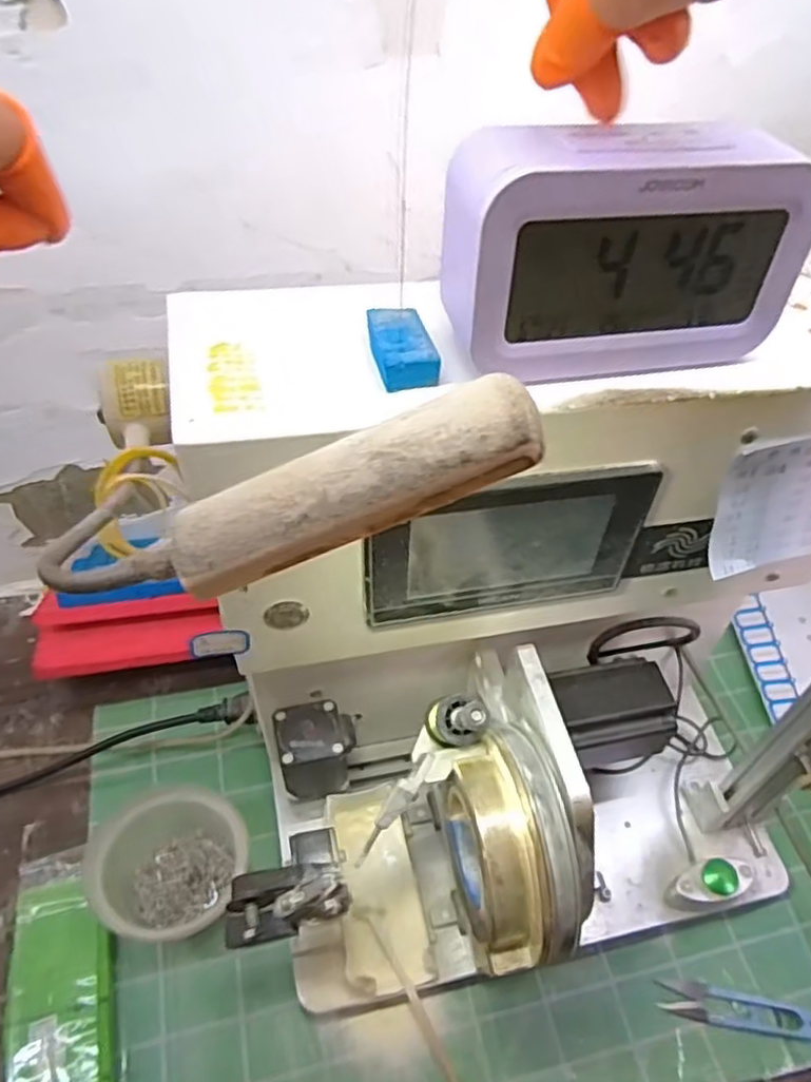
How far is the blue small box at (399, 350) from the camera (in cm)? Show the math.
Edge pixels: (399, 307), (399, 392)
True size ≈ 3.4 cm
Apparent size = 392 − 307 = 85 px
Focal length ≈ 720 px
Distance = focal length × true size ÷ apparent size = 720 × 3.4 ÷ 85 = 28.8 cm
